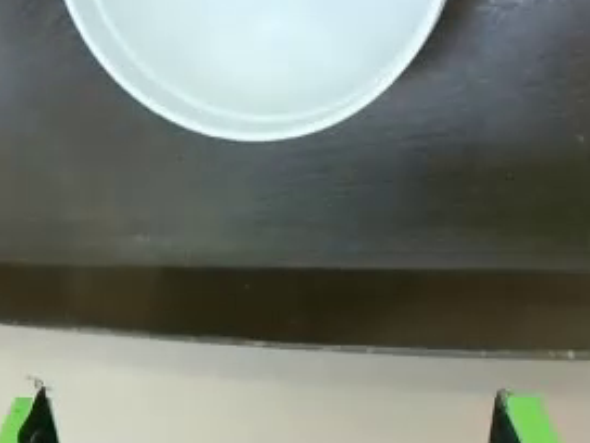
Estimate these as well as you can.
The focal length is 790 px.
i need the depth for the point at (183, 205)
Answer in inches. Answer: Roughly 11.6 inches from the viewpoint.
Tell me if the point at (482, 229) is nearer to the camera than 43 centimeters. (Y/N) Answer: Y
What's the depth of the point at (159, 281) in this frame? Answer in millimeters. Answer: Somewhere near 309 millimeters.
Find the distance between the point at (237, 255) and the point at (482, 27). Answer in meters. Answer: The distance is about 0.126 meters.
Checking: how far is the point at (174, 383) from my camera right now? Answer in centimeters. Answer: Depth: 34.1 centimeters.
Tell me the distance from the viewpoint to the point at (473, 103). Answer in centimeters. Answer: Somewhere near 23.8 centimeters.
